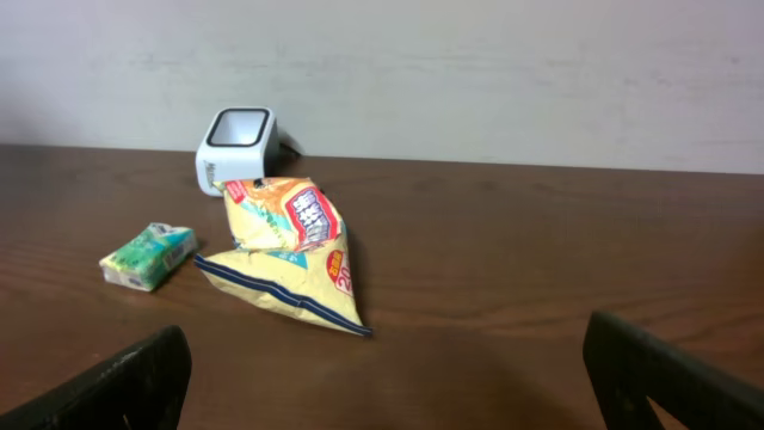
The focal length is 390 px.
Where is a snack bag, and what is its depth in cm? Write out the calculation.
Position in the image: (284, 219)
Edge pixels: (228, 214), (338, 214)
Size in the image = 338 - 228 = 110 px
True size ≈ 10.7 cm
Distance from the camera = focal length · true size / size in the image = 390 · 10.7 / 110 = 37.9 cm
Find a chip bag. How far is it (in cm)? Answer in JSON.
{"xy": [288, 275], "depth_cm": 27.8}
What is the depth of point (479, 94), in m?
0.548
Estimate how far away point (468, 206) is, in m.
0.487
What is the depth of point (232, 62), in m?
0.563
